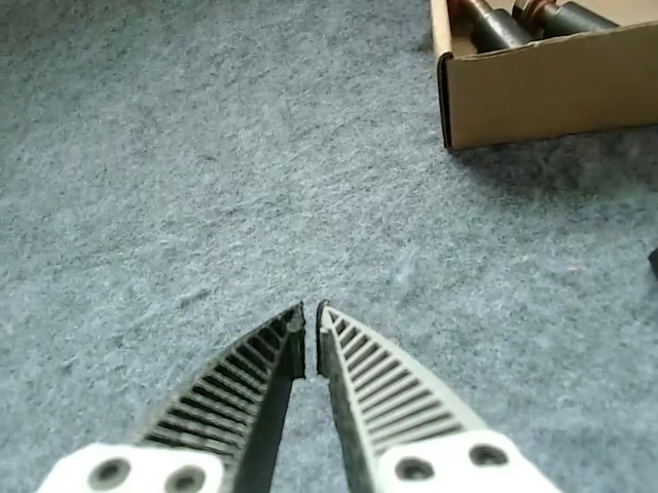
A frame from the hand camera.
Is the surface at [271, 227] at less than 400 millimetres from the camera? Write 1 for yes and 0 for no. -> 1
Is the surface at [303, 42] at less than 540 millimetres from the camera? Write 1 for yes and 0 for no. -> 1
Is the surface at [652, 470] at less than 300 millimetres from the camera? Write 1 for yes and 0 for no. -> 1
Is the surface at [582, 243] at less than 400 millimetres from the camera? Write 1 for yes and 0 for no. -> 1
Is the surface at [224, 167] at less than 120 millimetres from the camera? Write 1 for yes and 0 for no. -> 0
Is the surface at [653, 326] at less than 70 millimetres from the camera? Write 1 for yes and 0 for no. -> 0
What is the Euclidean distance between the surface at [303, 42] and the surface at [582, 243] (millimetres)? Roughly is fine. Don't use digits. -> one hundred sixty-nine millimetres
